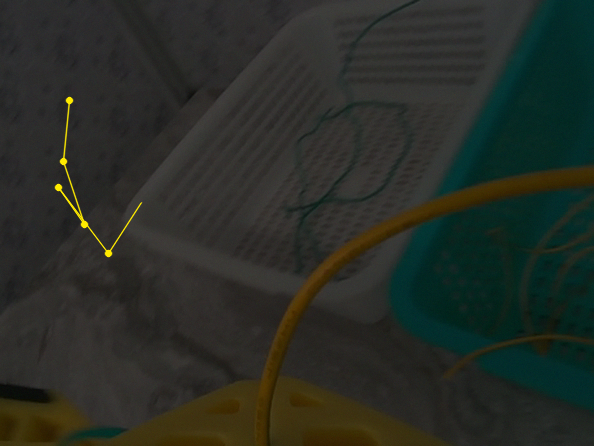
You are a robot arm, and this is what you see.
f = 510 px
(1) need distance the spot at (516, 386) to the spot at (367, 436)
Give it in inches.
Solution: approx 12.0in
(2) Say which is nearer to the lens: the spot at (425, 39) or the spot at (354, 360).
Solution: The spot at (354, 360), it seems.
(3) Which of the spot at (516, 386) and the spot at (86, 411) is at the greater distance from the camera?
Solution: Farther: the spot at (86, 411)
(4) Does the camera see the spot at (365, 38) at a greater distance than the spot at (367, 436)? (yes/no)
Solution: yes
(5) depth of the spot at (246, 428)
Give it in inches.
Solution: Looks like 2.9in.
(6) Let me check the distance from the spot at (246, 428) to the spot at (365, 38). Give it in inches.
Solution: roughly 21.6in
